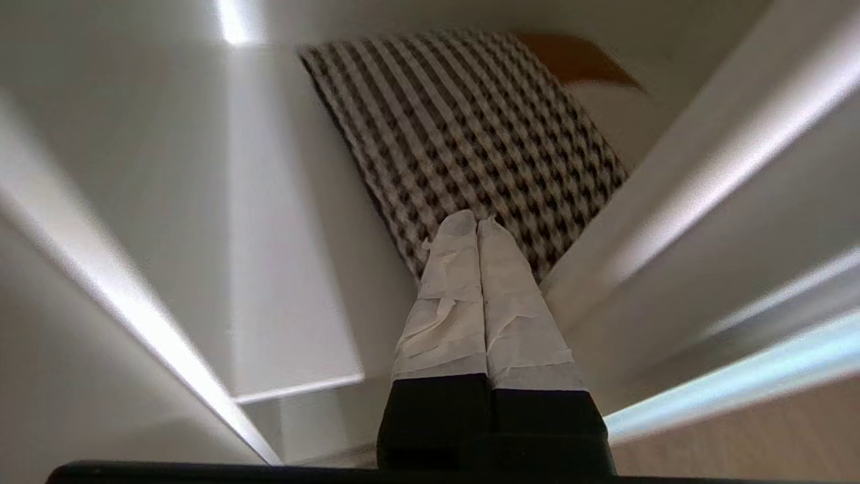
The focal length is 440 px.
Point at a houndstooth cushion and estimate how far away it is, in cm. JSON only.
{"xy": [469, 128], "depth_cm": 46.8}
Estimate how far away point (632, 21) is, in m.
0.744
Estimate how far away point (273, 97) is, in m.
0.591
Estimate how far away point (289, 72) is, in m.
0.630
